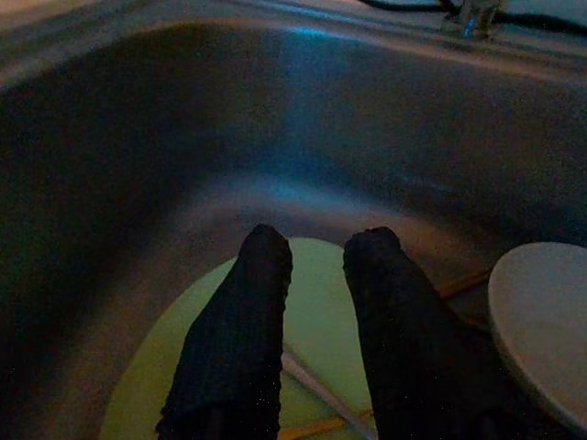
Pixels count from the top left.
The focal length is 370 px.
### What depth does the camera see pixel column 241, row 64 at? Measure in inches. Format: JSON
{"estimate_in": 12.0}

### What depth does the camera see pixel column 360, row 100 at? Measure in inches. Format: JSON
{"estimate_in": 12.5}

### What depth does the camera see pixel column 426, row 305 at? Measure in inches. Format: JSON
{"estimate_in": 2.7}

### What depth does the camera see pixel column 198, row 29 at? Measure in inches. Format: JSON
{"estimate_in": 11.0}

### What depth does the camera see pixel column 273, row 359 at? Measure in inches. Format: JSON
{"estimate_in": 2.5}

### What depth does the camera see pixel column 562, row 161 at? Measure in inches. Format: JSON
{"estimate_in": 11.9}

